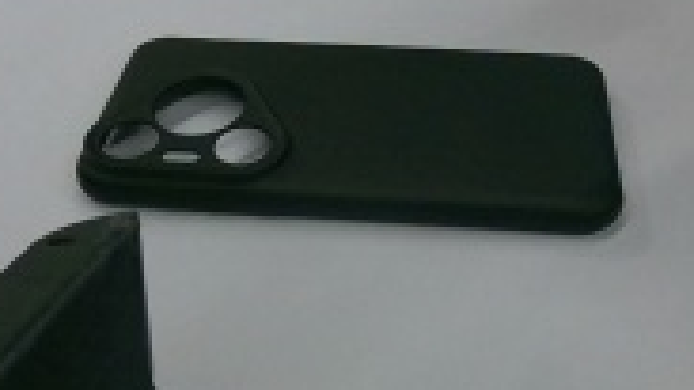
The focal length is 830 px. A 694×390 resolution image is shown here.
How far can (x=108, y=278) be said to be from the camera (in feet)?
0.295

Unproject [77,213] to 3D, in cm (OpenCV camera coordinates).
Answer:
(-8.1, 0.6, 25.3)

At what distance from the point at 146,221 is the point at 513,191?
0.362ft

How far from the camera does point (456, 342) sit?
21.5 centimetres

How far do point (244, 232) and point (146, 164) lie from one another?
0.122 feet

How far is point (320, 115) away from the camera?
0.268m

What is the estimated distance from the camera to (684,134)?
27.1cm

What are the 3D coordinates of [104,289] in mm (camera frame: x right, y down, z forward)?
(-26, 10, 89)

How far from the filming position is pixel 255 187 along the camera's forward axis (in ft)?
0.807

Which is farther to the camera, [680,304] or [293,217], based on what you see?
[293,217]

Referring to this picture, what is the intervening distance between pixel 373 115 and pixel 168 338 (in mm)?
98

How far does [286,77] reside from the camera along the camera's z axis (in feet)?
0.929

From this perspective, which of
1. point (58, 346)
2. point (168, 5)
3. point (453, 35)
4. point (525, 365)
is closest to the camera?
point (58, 346)

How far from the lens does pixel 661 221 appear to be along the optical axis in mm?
243

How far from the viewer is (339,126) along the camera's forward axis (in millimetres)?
264

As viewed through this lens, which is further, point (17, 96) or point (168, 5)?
point (168, 5)

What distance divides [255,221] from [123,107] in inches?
2.50
